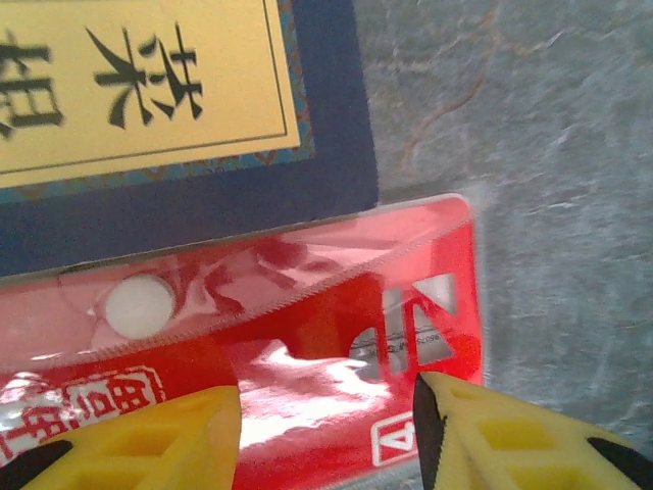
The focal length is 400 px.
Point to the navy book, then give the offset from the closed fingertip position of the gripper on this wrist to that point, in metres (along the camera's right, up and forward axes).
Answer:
[327,133], offset (0.000, 0.056, -0.017)

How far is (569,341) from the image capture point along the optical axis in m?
0.131

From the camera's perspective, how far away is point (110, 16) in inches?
2.55

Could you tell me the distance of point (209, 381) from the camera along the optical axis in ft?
0.299

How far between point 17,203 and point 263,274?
1.81 inches

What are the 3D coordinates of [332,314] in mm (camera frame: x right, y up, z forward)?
(3, -17, 97)

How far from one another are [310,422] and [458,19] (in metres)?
0.105

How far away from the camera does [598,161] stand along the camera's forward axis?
0.378ft

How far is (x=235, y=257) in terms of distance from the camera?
0.087m

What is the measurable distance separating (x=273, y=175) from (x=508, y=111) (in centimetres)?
6.7

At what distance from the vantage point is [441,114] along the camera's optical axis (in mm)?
99

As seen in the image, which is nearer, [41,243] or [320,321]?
[41,243]

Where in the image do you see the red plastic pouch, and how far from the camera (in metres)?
(306, 337), 0.096 metres

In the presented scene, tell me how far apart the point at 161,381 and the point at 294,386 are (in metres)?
0.031

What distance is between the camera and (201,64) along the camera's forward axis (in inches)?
2.73

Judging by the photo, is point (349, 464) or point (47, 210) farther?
point (349, 464)

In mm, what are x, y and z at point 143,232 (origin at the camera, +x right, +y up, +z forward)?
(-31, 2, 70)

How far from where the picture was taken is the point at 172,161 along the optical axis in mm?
70

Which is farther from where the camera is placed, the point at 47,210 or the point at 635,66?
the point at 635,66
